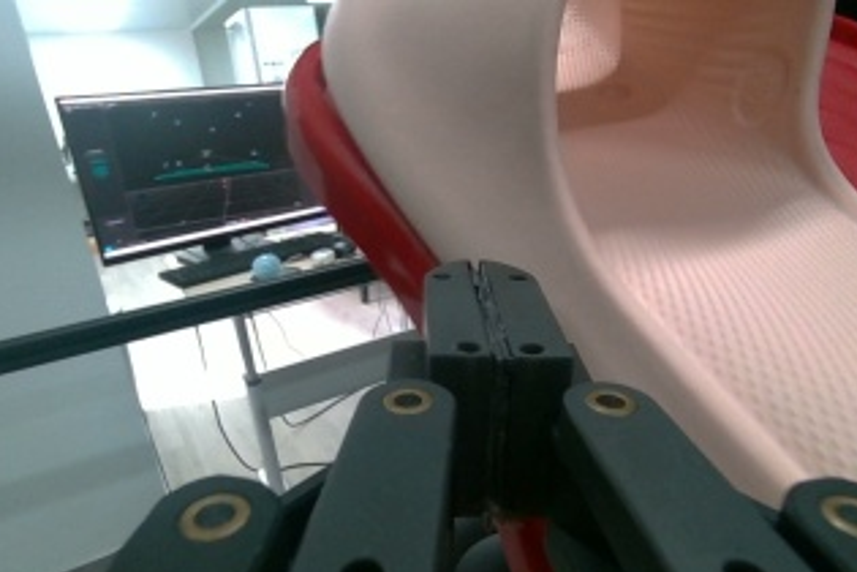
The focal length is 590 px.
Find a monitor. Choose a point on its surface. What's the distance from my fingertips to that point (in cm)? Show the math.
Where the fingertips would meet: pixel (489, 360), depth ≈ 11.2 cm
Monitor: pixel (183, 170), depth ≈ 138.9 cm
Ahead = object depth - fingertip depth = 138.9 - 11.2 = 127.7 cm
Right of the fingertips ≈ -60.0 cm
Down from the fingertips ≈ -37.4 cm
Straight-line distance = sqrt(ahead^2 + right^2 + down^2) = sqrt(127.7^2 + (-60.0)^2 + (-37.4)^2) = 146.0 cm
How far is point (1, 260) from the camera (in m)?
1.21
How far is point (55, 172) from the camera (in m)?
1.23
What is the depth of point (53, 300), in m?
1.28
